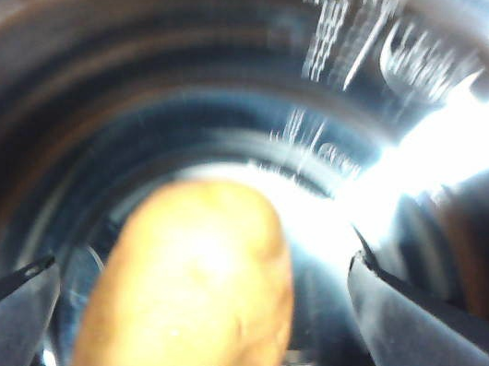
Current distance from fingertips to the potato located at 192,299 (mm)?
33
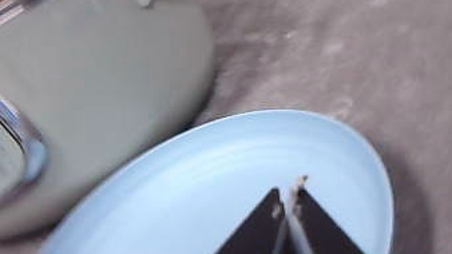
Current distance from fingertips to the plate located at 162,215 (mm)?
229
